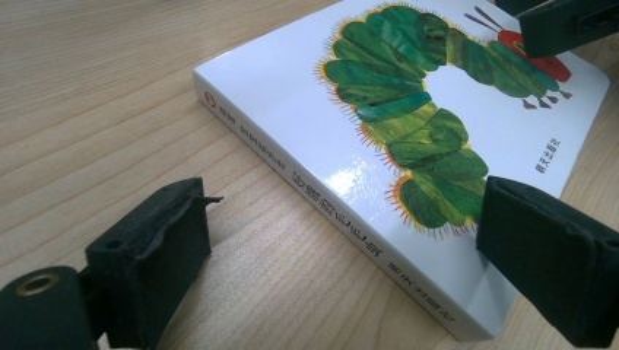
At what distance from the camera does point x=542, y=299 appear?
A. 4.5 in B. 2.8 in C. 7.4 in
Answer:
B
From this vantage point, how far off is point x=253, y=261?
A. 1.9 in B. 4.0 in
Answer:
B
Which one is more distant from the lens: point x=259, y=140 or point x=578, y=260?
A. point x=259, y=140 B. point x=578, y=260
Answer:
A
